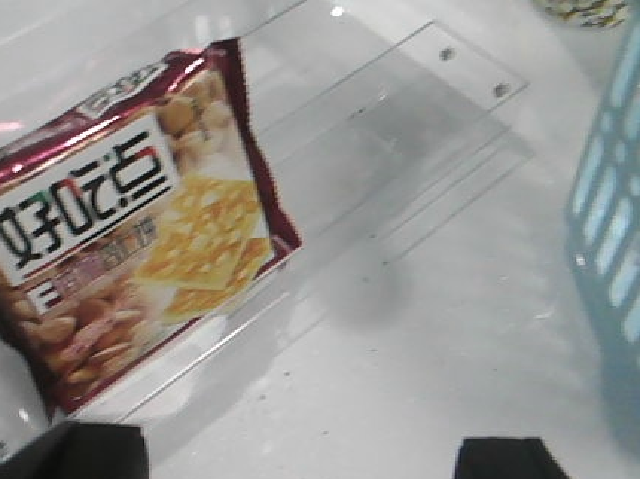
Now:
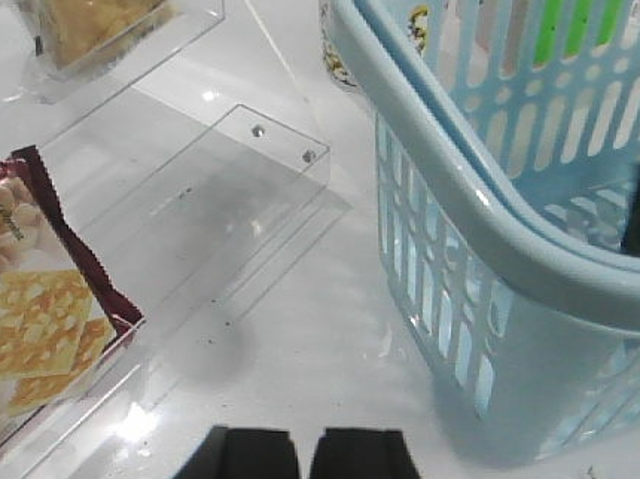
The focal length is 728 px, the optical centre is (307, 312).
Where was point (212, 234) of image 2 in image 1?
[378, 163]
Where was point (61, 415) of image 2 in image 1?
[208, 331]
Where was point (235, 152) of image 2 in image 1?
[415, 76]
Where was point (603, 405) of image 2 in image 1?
out of view
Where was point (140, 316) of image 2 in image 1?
[299, 241]
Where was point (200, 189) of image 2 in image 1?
[371, 112]
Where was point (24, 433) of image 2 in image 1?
[173, 341]
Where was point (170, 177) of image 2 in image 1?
[340, 95]
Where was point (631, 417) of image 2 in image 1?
out of view
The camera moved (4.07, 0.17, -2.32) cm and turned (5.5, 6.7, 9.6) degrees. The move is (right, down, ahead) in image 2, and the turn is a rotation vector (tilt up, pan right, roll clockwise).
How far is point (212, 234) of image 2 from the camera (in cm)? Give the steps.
Match in image 1: (378, 163)
Lens distortion: small
Without the rotation = (378, 163) rotated by (-5.5, -6.7, -9.6) degrees = (273, 232)
Disparity in x = 273 - 212 = 61 px
Pixels from centre = 273 - 307 = -34 px
Depth = (focal length × move right - pixels from centre × move ahead) / disparity = (728 × 4.07 - (-34) × (-2.32)) / 61 = (2962.96 - 78.88) / 61 = 2884.08 / 61 = 47.3 cm
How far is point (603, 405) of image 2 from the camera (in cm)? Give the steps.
Match in image 1: out of view, so can't triangulate
Estimated depth ≈ 31.8 cm
